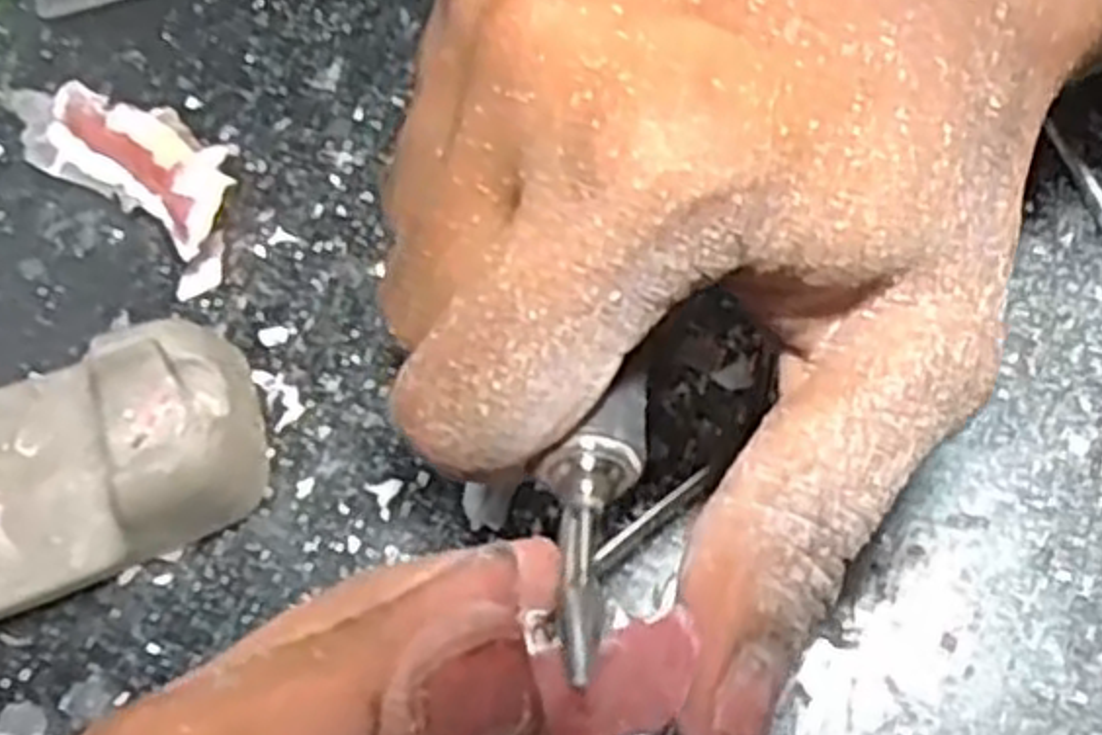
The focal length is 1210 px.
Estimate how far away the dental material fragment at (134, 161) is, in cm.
28.9
